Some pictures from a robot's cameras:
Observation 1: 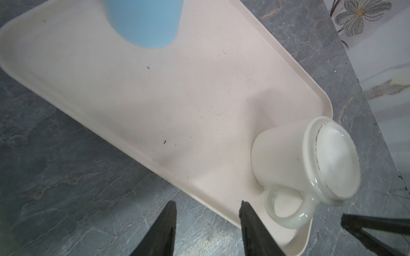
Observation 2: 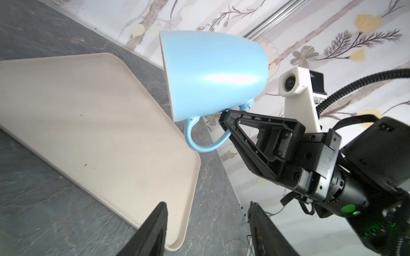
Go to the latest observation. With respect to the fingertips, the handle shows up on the left side of the frame.
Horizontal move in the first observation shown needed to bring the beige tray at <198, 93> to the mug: right.
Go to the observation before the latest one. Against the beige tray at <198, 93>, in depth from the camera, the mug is closer.
